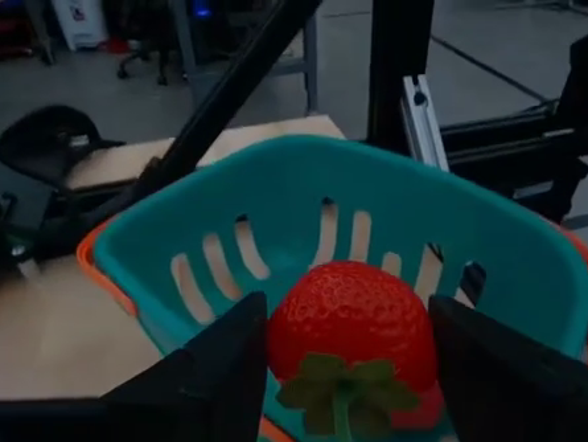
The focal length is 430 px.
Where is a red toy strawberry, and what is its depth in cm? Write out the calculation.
Position in the image: (352, 346)
Endpoints: (287, 295), (412, 409)
Span in pixels = √((412 − 287)² + (409 − 295)²) = 169 px
True span ≈ 3.7 cm
Depth = focal length × true span / span in pixels = 430 × 3.7 / 169 = 9.4 cm
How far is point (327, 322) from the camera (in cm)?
9.2
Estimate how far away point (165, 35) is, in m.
3.269
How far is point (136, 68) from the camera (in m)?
3.296
